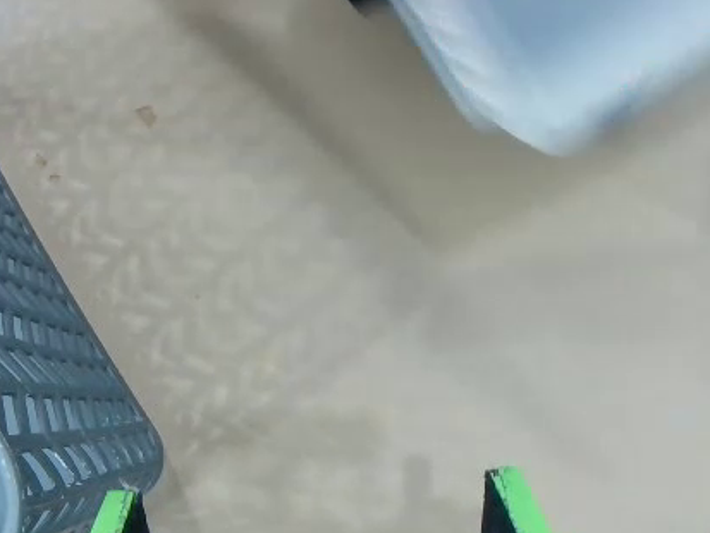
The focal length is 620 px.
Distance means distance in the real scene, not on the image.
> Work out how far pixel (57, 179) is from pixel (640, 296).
roughly 27.3 centimetres
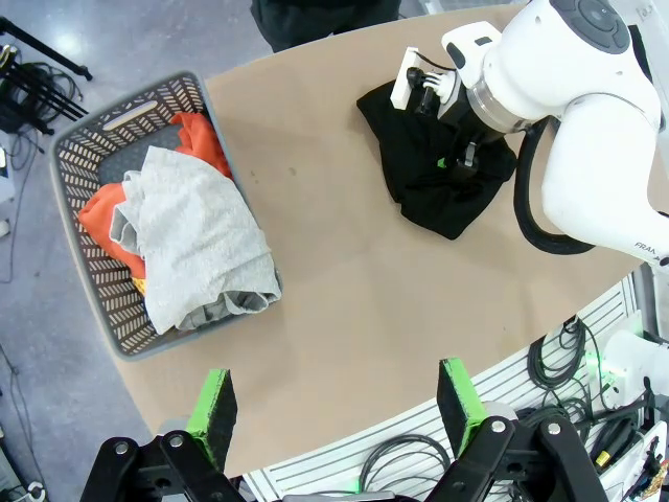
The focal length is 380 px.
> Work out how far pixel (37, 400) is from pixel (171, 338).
roughly 162.1 centimetres
